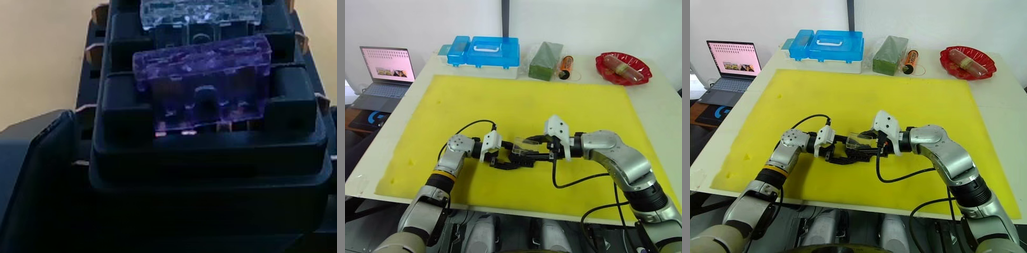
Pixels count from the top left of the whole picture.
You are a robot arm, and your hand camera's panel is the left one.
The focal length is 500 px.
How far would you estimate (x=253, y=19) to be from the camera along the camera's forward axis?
0.319 ft

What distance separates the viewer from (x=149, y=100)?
0.082 metres

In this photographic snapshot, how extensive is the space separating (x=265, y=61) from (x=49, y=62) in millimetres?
67

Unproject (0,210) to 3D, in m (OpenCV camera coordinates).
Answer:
(-0.021, 0.010, 0.063)

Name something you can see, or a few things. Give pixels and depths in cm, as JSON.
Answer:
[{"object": "box", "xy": [201, 164], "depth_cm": 8.0}]

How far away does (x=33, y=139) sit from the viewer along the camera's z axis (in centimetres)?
7.6

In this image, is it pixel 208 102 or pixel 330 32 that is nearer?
pixel 208 102

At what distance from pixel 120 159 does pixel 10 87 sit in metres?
0.057

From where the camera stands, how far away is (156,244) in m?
0.082

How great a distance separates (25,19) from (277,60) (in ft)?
0.268

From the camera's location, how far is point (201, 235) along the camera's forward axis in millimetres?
83

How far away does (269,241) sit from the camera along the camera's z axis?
82 millimetres

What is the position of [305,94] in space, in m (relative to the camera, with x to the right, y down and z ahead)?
(0.021, -0.005, 0.079)

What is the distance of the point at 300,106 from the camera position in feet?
0.258

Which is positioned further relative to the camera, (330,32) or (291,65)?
(330,32)

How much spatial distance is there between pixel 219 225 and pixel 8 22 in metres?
0.093

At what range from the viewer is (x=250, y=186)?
0.260ft

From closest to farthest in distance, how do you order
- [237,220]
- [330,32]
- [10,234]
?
1. [10,234]
2. [237,220]
3. [330,32]
